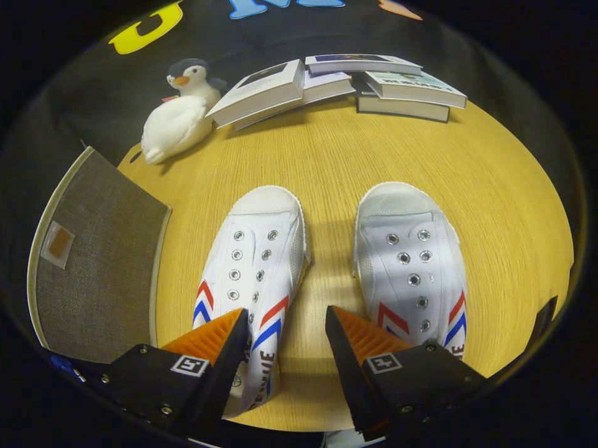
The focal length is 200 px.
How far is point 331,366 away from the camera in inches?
5.39

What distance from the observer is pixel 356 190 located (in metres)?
0.221

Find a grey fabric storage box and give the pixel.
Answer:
[93, 261]

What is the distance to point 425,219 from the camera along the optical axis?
13.2 cm

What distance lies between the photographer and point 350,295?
0.169m

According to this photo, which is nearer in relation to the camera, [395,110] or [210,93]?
[395,110]

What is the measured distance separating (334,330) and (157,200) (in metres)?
0.293

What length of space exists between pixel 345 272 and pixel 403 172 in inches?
6.00

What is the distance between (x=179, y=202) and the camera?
0.287 metres

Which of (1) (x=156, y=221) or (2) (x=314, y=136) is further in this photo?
(2) (x=314, y=136)

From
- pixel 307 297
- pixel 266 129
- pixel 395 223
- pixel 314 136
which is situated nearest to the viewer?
pixel 395 223

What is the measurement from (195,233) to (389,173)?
0.847ft

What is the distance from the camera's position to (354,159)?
9.51 inches

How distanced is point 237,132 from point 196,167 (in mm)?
105

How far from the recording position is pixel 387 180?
217mm

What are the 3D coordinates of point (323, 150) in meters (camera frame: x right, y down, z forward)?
(0.034, -0.115, 0.261)

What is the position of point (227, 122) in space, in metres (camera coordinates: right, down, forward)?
(-0.119, -0.200, 0.293)

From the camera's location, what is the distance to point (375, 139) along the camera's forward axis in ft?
0.824

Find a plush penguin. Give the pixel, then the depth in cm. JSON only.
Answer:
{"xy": [181, 114], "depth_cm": 28.7}
